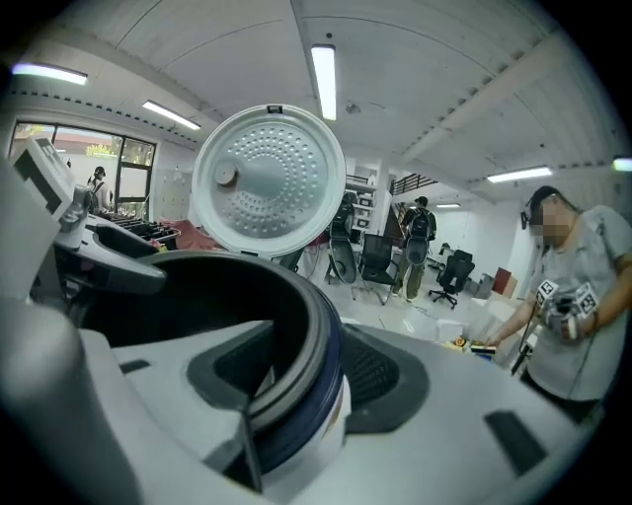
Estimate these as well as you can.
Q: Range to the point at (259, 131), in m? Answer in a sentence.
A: The distance from the camera to the point at (259, 131) is 0.210 m.
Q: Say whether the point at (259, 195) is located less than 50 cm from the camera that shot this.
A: yep
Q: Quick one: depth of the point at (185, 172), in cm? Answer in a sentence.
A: Relative to the camera, the point at (185, 172) sits at a depth of 301.2 cm.
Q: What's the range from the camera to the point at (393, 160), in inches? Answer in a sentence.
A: Along the camera's viewing axis, the point at (393, 160) is 110.7 in out.
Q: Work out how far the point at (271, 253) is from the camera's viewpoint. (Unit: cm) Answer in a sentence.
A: The distance from the camera to the point at (271, 253) is 23.3 cm.
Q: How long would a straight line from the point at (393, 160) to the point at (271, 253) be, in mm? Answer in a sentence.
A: The actual distance between the point at (393, 160) and the point at (271, 253) is close to 3905 mm.
